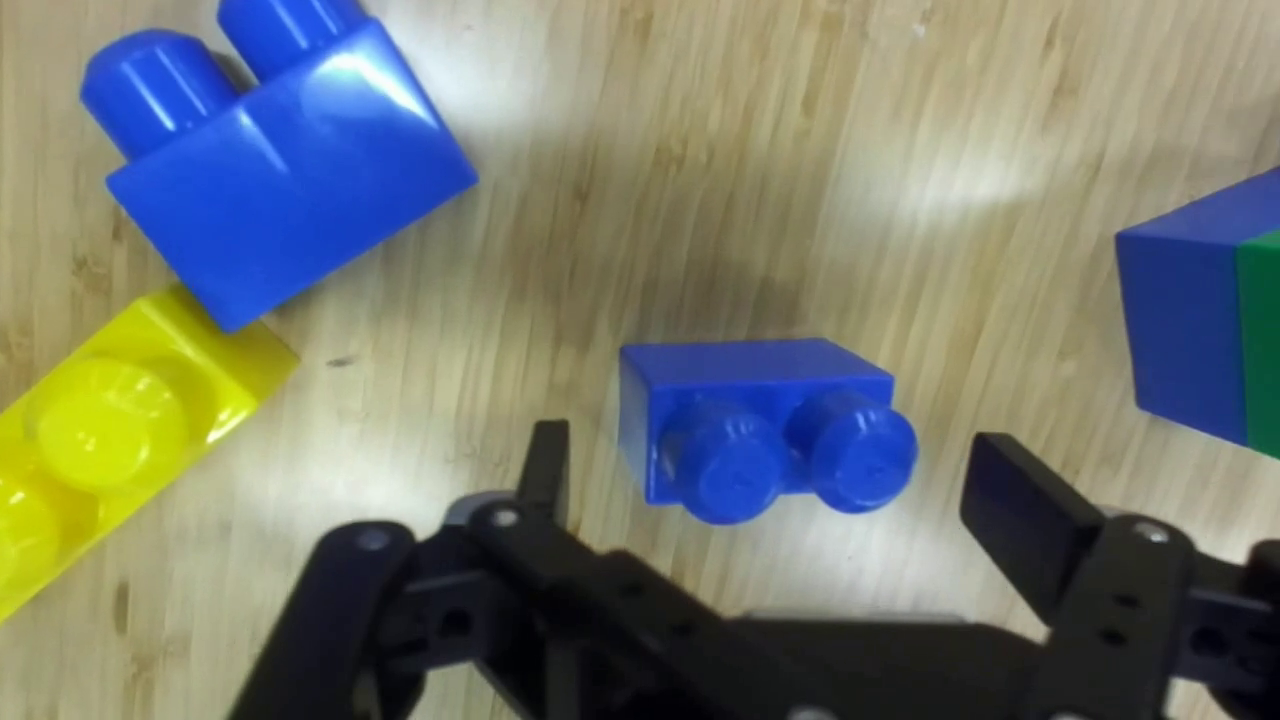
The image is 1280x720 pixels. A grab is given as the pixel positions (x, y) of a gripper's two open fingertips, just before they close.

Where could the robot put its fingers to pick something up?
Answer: [[716, 299], [771, 533]]

